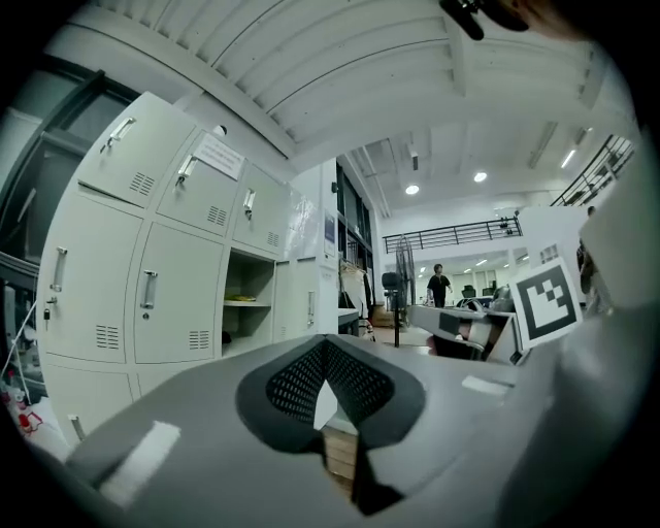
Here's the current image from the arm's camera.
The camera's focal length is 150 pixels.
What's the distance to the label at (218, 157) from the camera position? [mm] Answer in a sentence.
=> The estimated depth of the label at (218, 157) from the camera is 491 millimetres.
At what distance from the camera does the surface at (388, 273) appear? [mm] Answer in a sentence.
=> Seen from the camera, the surface at (388, 273) lies at a depth of 1260 millimetres.
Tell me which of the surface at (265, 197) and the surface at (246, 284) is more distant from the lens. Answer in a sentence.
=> From the camera's viewpoint, the farther of the surface at (265, 197) and the surface at (246, 284) is the surface at (246, 284).
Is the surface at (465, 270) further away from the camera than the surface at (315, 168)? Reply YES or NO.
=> YES
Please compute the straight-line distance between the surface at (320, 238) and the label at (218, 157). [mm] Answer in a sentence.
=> From the surface at (320, 238) to the label at (218, 157) it is 1547 millimetres.
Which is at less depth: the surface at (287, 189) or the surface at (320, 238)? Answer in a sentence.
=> Depth-wise, of the surface at (287, 189) and the surface at (320, 238), the nearer is the surface at (287, 189).
